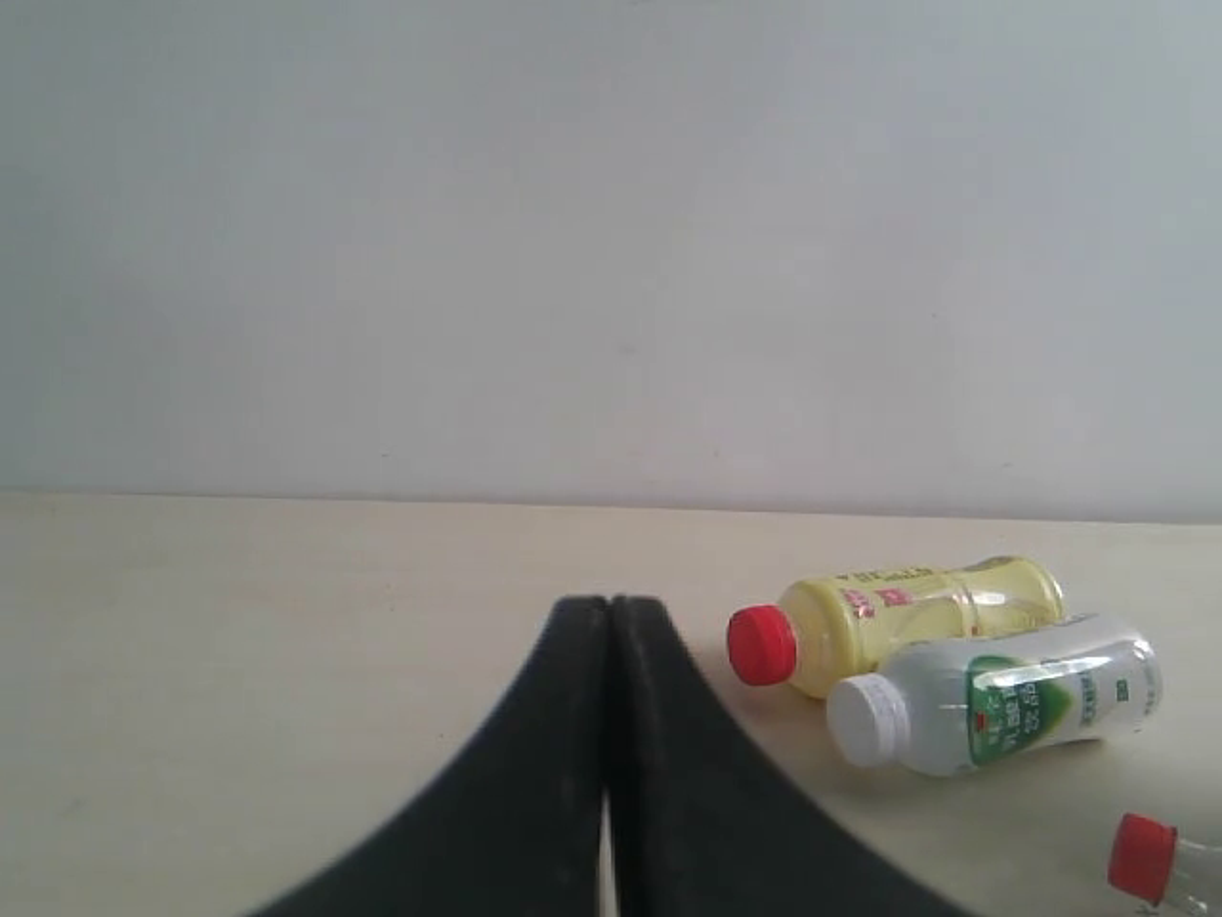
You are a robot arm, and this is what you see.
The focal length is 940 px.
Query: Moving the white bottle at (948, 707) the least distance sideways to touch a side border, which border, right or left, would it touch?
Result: right
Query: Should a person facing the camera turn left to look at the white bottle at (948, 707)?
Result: yes
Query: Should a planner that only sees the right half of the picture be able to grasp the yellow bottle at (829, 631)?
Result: yes
